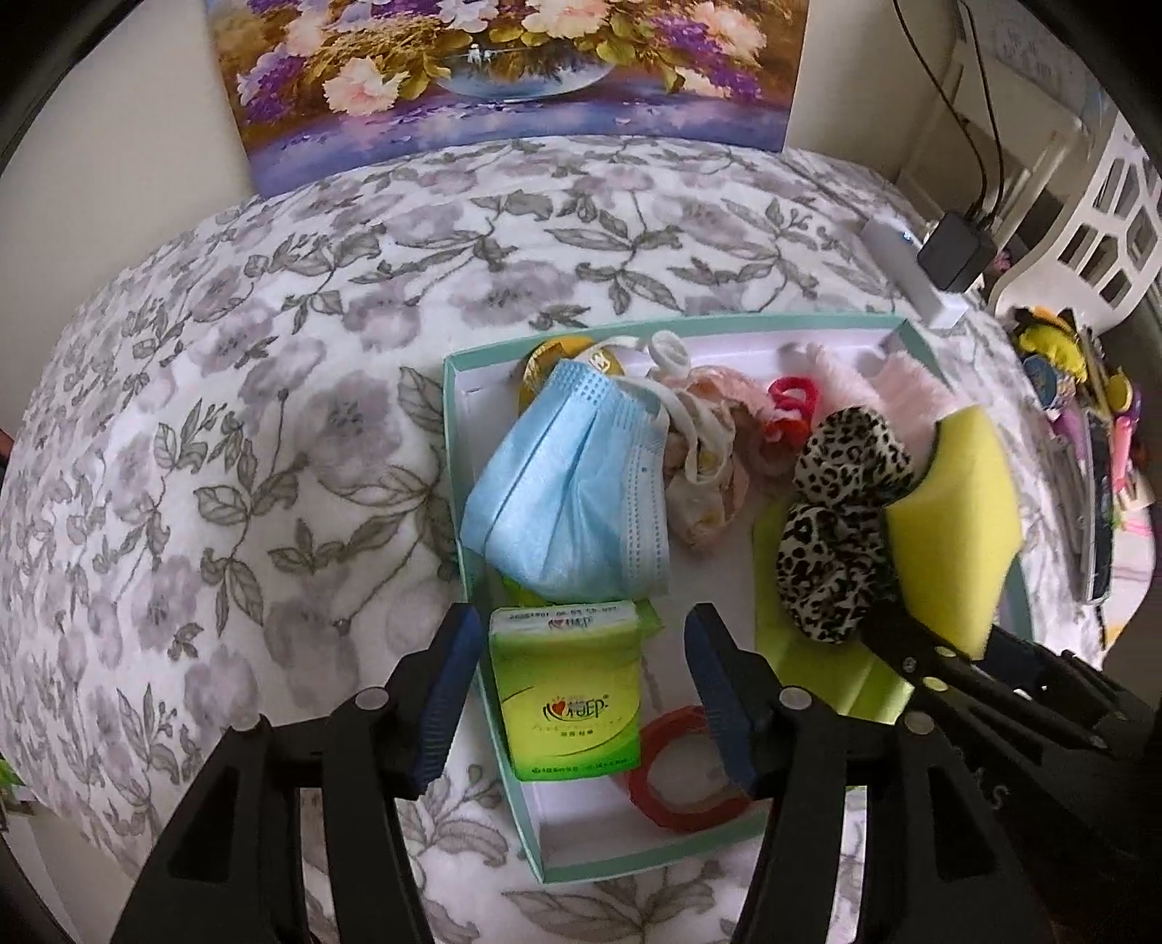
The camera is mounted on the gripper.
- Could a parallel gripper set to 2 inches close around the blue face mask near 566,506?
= no
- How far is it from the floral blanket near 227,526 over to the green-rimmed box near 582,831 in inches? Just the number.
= 9.4
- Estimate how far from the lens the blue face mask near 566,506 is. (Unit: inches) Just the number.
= 5.9
